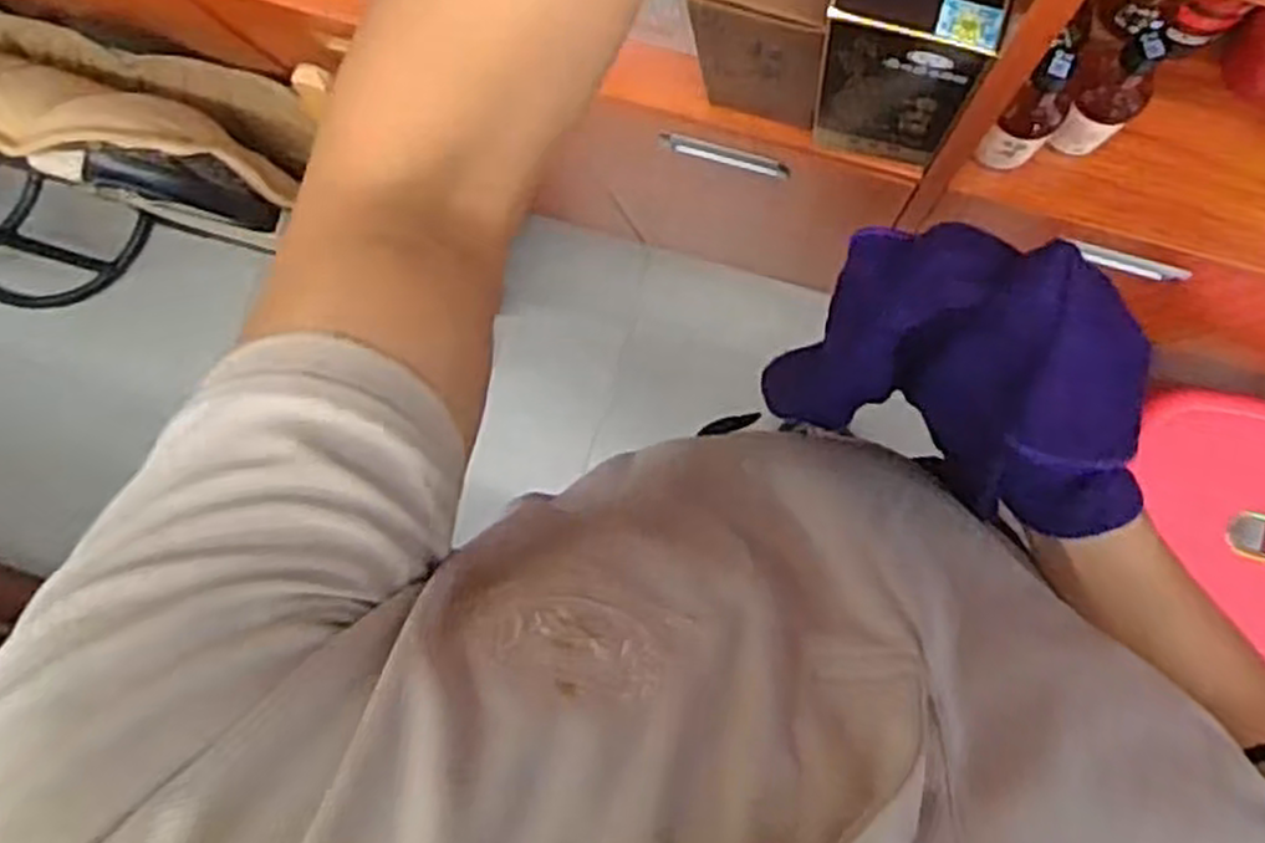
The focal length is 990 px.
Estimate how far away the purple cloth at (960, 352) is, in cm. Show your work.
Edge pixels: (761, 380), (1147, 380)
Real span ≈ 17.2 cm
Span in the image = 1147 - 761 = 386 px
Depth = focal length × real span / span in the image = 990 × 17.2 / 386 = 44.1 cm
